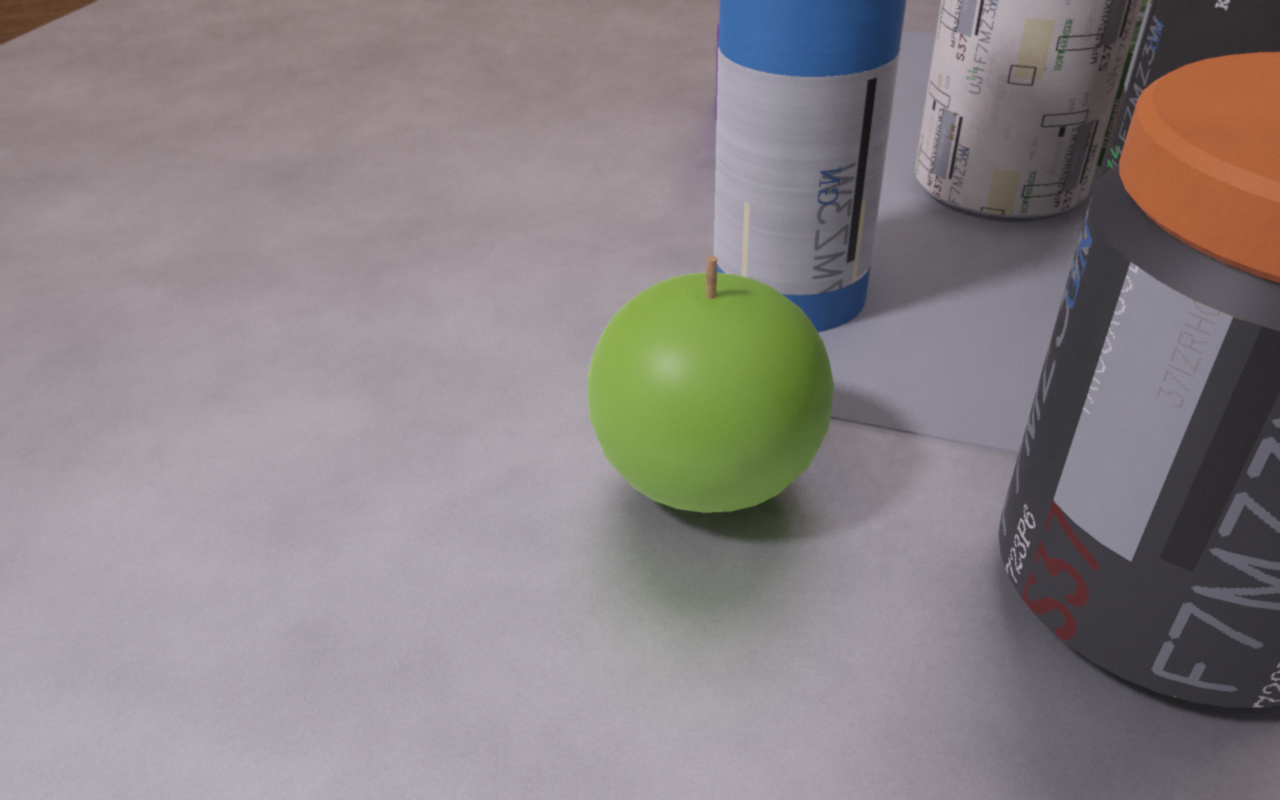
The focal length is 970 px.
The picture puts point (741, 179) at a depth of twenty-nine centimetres.
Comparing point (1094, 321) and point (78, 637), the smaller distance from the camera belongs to point (1094, 321).
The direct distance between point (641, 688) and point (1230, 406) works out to thirteen centimetres.
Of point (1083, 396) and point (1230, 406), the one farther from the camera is point (1083, 396).
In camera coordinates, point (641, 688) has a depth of twenty-one centimetres.
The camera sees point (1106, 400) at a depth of eighteen centimetres.
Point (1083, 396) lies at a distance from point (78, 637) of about twenty-three centimetres.
